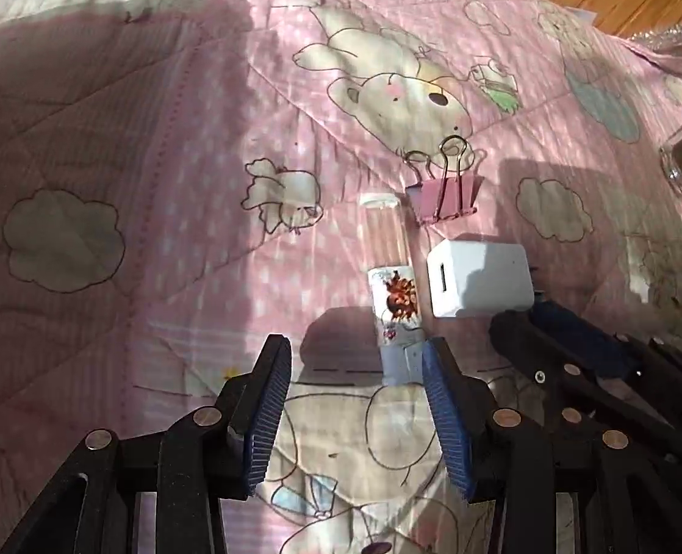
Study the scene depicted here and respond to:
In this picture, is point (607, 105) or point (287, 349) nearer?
point (287, 349)

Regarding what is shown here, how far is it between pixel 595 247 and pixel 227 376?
0.220m

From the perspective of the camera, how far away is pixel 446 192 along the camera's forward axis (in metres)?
0.168

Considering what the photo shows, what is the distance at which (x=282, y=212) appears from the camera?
15.4 cm

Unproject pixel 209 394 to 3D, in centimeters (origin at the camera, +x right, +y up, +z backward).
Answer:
(-4.8, -4.3, -12.7)

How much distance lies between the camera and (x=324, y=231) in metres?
0.157

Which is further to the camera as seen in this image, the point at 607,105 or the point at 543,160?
the point at 607,105

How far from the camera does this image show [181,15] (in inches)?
6.78

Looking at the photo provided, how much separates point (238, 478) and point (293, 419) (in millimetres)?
67

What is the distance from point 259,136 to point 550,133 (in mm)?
197

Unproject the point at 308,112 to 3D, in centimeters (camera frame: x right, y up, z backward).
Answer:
(-1.7, 8.1, -17.3)

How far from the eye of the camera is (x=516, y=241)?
0.182 metres

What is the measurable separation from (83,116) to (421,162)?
174 mm

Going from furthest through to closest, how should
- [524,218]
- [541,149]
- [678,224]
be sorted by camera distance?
[678,224]
[541,149]
[524,218]

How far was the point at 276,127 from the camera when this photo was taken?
165 millimetres

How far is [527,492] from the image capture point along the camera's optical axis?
54 mm

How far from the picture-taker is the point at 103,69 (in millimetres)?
151
